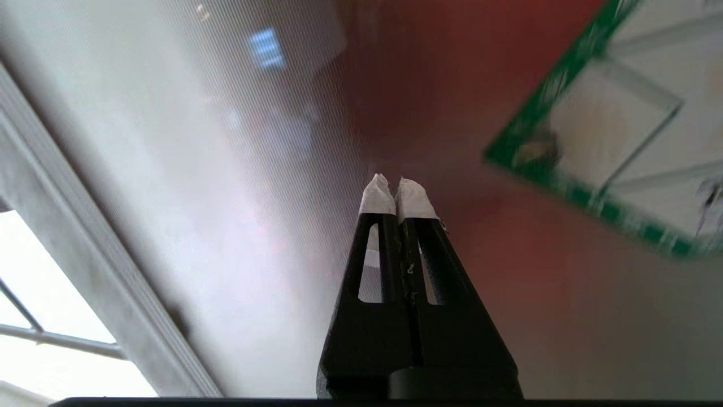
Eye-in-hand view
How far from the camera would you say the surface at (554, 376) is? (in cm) I'd estimate 38.6 cm.
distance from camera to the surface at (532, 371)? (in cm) Roughly 38.9 cm from the viewpoint.
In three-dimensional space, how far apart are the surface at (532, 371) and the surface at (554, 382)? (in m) Around 0.028 m, point to point.
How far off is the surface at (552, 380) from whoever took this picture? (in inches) 15.4 in or so.
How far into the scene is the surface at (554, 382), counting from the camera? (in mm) Around 392 mm.
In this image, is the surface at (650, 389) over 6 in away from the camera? yes
